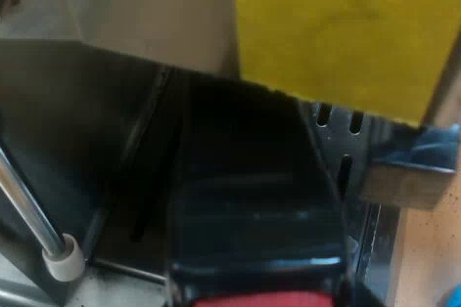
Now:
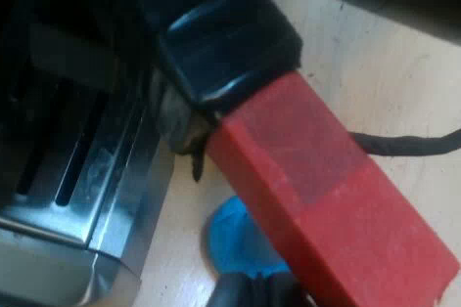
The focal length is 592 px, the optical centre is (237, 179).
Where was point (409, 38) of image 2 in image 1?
out of view
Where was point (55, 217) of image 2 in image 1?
hidden
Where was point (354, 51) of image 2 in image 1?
out of view
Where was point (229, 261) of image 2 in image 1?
out of view
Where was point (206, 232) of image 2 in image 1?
out of view
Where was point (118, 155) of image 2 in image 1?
[363, 242]
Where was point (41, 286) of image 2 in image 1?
out of view
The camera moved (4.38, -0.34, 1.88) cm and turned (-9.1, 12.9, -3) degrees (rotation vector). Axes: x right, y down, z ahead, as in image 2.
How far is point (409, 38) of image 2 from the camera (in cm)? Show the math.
In image 1: out of view, so can't triangulate
Depth by eye ≈ 36.7 cm
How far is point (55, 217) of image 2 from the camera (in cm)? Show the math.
In image 1: hidden, so can't triangulate
Depth by eye ≈ 23.0 cm
